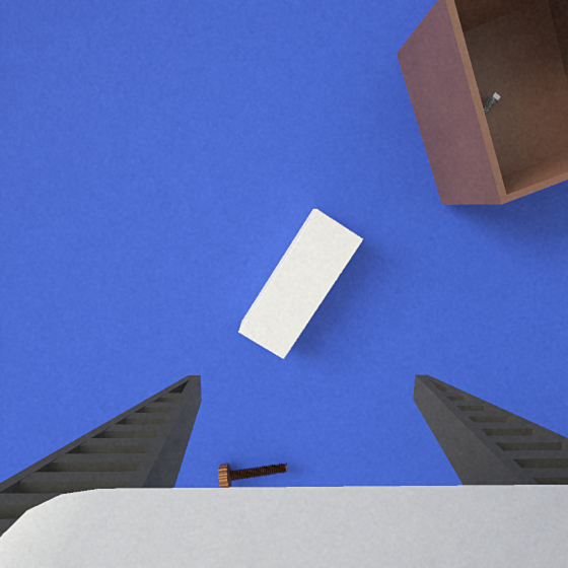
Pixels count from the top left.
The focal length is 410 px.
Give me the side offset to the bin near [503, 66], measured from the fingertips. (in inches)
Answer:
5.7in to the right
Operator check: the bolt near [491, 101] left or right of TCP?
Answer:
Right
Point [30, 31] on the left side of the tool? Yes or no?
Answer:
Yes
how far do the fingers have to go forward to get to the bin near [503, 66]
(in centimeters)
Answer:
Approx. 18.2cm
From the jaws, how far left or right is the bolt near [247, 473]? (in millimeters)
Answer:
32mm to the left
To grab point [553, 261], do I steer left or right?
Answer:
Right
